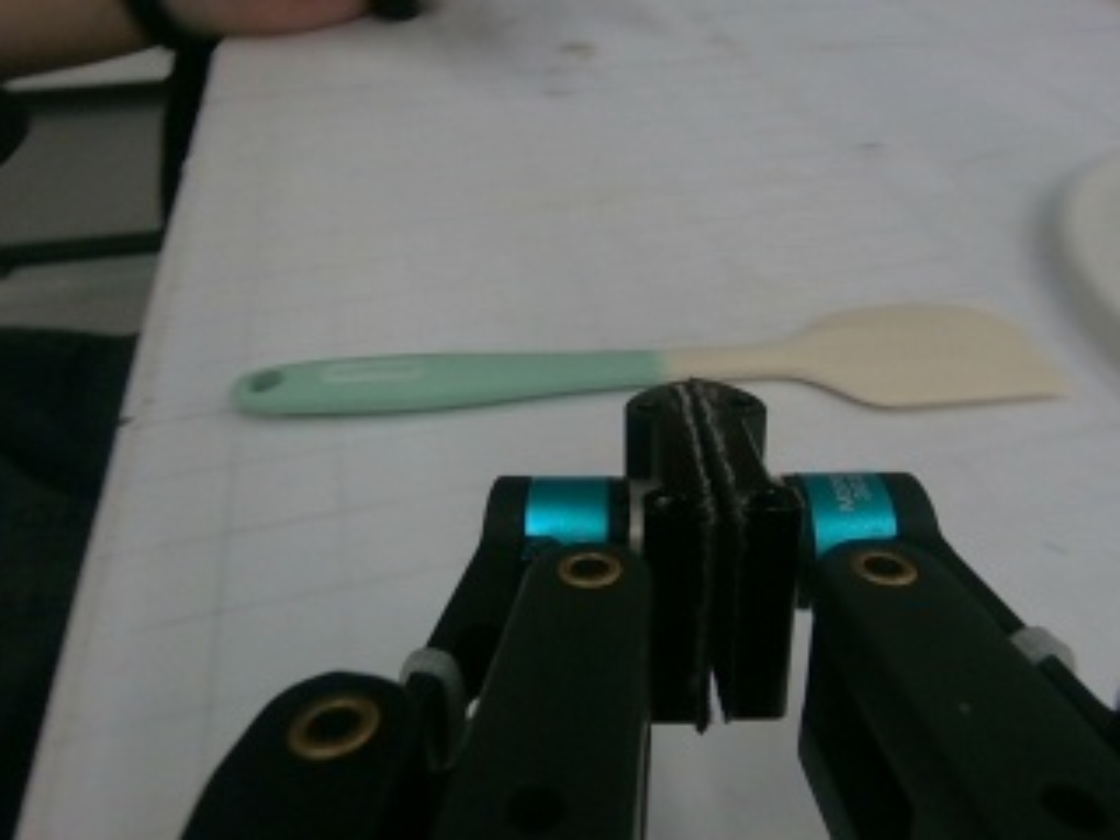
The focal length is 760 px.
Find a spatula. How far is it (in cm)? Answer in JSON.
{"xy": [638, 369], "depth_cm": 19.9}
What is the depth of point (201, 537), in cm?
16.1
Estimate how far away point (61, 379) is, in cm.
30.5
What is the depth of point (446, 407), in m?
0.190
